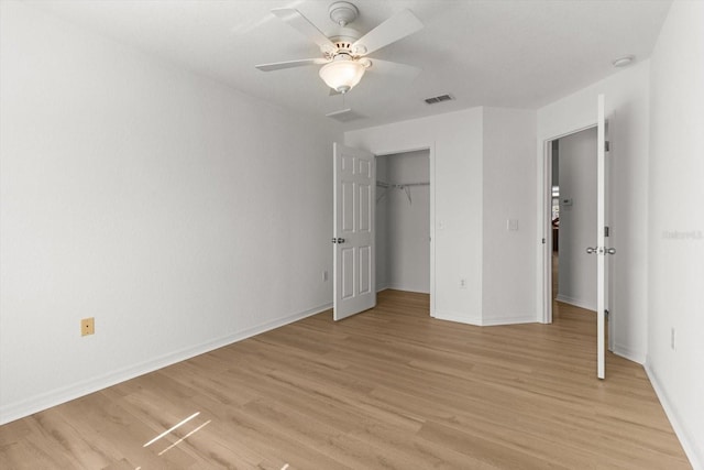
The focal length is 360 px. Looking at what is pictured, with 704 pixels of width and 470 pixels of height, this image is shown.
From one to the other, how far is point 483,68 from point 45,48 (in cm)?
306

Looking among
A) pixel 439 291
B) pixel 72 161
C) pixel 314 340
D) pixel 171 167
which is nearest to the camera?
pixel 72 161

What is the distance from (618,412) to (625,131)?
2190 millimetres

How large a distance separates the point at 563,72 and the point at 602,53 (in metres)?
0.35

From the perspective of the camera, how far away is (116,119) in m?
2.51

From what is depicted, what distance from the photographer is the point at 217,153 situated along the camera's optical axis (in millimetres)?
3217

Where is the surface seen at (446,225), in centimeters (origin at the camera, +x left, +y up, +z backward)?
(-111, 12, -419)

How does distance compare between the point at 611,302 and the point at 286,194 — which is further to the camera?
the point at 286,194

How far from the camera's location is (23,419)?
6.75 feet

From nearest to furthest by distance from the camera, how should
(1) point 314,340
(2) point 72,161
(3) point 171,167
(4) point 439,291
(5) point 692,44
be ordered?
(5) point 692,44
(2) point 72,161
(3) point 171,167
(1) point 314,340
(4) point 439,291

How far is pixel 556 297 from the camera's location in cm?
515

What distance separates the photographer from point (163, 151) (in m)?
2.80

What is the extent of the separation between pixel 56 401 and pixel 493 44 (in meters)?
3.73

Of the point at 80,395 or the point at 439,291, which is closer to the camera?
the point at 80,395

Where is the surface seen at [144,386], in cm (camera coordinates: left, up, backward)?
(144, -105, -247)

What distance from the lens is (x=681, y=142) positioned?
194 cm

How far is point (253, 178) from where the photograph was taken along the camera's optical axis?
3578 mm

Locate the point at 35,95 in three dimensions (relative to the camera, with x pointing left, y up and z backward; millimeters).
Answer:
(1897, 838, -2135)

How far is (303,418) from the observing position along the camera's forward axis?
6.78 ft

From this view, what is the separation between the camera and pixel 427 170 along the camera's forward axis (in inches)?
220

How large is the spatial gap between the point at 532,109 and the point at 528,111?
0.16 ft

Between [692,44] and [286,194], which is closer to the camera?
[692,44]

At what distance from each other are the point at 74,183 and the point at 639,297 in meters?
4.19
